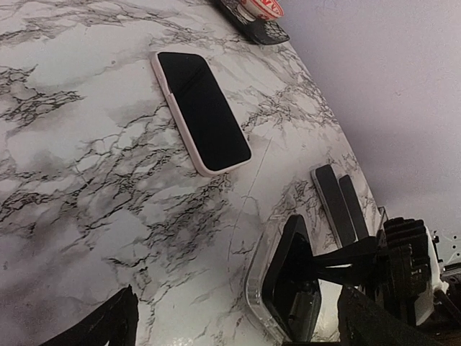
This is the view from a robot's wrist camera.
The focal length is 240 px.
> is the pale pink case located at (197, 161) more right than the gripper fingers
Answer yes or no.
No.
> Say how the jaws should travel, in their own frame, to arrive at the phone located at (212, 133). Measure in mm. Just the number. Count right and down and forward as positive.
-24, -27, +173
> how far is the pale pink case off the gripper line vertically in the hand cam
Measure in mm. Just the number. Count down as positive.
-9
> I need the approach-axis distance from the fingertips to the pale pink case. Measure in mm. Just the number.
143
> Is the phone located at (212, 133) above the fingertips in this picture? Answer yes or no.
Yes.
